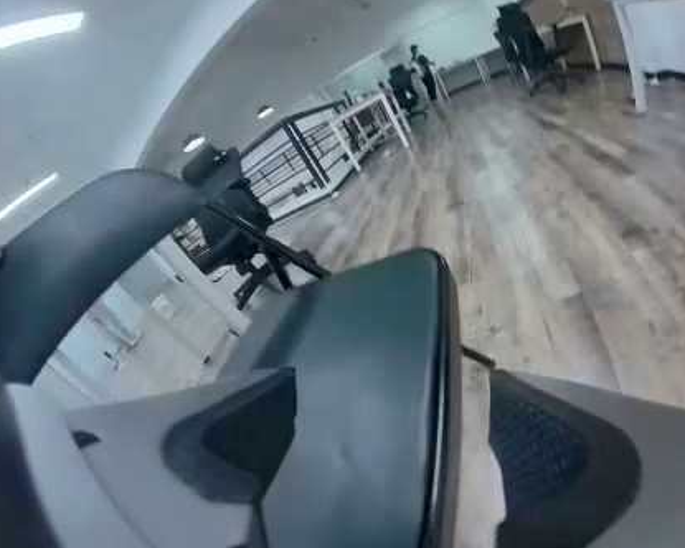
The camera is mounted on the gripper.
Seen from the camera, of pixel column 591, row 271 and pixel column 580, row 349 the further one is pixel column 591, row 271.
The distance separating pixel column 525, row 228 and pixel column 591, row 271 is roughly 0.322 m.
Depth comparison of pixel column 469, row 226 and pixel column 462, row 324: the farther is pixel column 469, row 226.
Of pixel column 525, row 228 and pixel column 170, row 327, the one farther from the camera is pixel column 170, row 327.
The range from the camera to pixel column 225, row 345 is 1.486 m.
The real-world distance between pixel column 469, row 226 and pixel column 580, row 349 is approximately 0.690 m.
